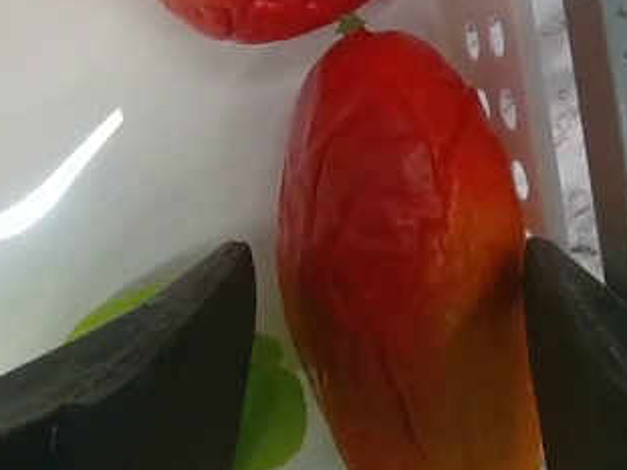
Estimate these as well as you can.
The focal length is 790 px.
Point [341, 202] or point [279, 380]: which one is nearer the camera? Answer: point [341, 202]
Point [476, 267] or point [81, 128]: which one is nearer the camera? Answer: point [476, 267]
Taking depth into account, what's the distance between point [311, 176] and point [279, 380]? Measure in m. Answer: 0.045
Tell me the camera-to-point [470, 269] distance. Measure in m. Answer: 0.144
